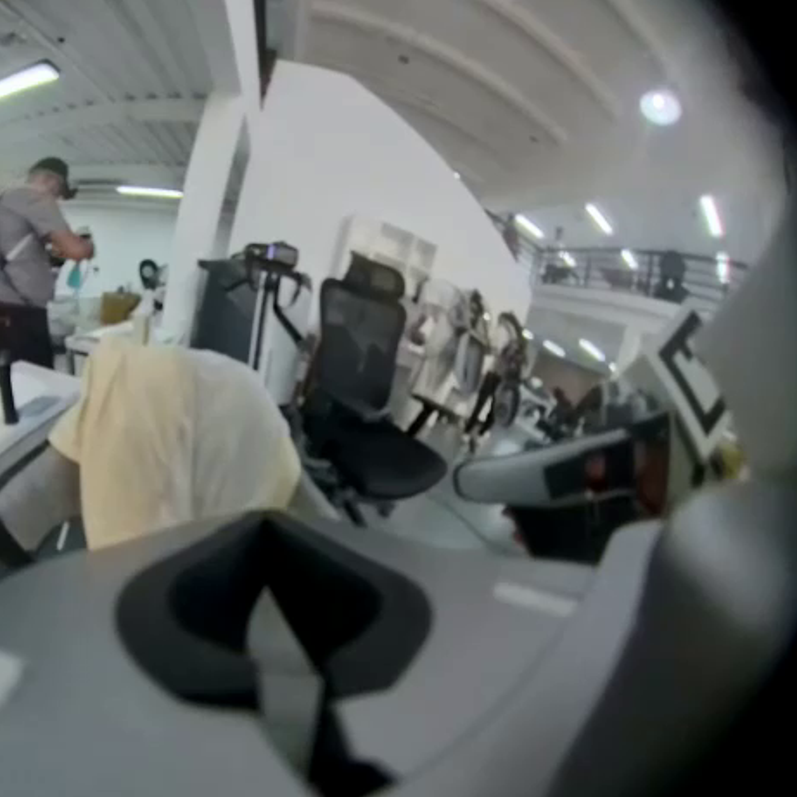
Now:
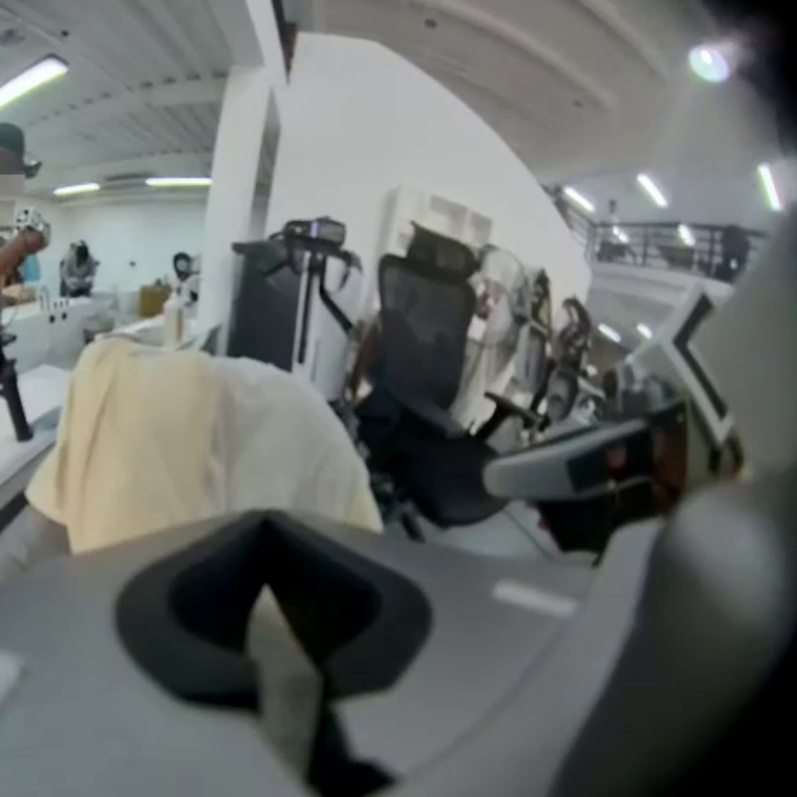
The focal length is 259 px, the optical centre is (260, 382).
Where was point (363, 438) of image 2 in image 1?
[307, 433]
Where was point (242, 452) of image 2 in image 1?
[205, 413]
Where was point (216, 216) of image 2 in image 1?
[185, 232]
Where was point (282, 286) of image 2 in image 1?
[241, 301]
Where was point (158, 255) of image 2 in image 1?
[122, 261]
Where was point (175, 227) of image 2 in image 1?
[141, 235]
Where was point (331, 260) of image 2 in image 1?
[284, 279]
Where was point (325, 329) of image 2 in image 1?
[278, 341]
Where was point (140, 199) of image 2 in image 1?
[110, 205]
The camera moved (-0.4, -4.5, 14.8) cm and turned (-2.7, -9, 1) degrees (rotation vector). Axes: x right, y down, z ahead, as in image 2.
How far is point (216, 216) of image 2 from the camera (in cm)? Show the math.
In image 1: (185, 232)
Lens distortion: too large to triangulate
Depth by eye ≈ 150.5 cm
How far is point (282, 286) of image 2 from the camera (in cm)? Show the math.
In image 1: (241, 301)
Lens distortion: small
Corrected for the turn = (241, 301) rotated by (2.7, 9, -1) degrees = (280, 287)
Parallax in x = 280 - 282 = -2 px, too small to triangulate
Depth by eye ≈ 120.1 cm
